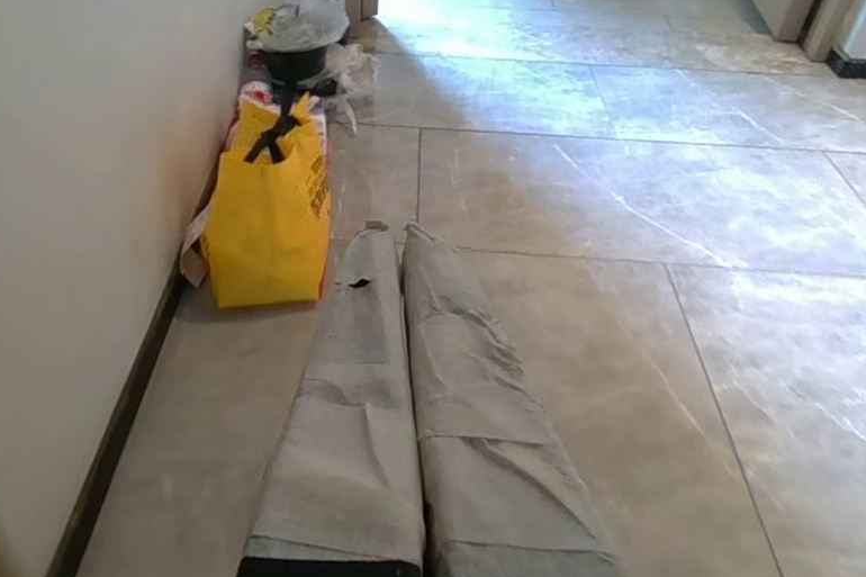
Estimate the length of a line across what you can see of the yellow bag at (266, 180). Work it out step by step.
Real size: about 30.5 cm
Endpoints: (266, 108), (266, 304)
Size in pixels = 304 - 108 = 196 px
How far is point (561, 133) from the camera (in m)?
1.55
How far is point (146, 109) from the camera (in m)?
0.97
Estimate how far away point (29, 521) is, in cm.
71.9
